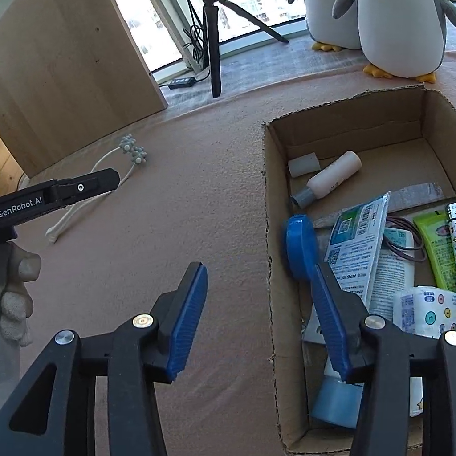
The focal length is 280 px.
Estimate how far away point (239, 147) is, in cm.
33.8
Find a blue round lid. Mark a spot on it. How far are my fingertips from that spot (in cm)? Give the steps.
Where the fingertips would meet: at (260, 274), depth ~ 12.9 cm
Blue round lid: at (302, 246), depth ~ 17.8 cm
Ahead = object depth - fingertip depth = 17.8 - 12.9 = 4.9 cm
Right of the fingertips ~ 2.8 cm
Down from the fingertips ~ -0.5 cm
Total distance = sqrt(ahead**2 + right**2 + down**2) = sqrt(4.9**2 + 2.8**2 + (-0.5)**2) = 5.7 cm
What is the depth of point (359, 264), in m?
0.165
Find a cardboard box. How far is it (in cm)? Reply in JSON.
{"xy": [408, 135], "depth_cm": 24.7}
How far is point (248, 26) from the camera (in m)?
0.509
